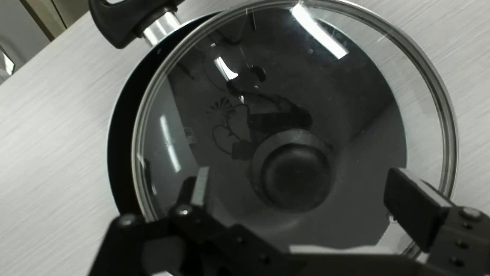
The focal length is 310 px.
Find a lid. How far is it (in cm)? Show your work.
Location: (287, 139)
Edges: (147, 87), (456, 156)
Span in the image = sqrt((456 - 147)**2 + (156 - 87)**2) = 317 px
Actual span ~ 22.8 cm
Depth = focal length * actual span / span in the image = 310 * 22.8 / 317 = 22.3 cm
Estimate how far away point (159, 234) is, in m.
0.109
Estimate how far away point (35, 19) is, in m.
1.027
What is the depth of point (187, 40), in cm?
23.6
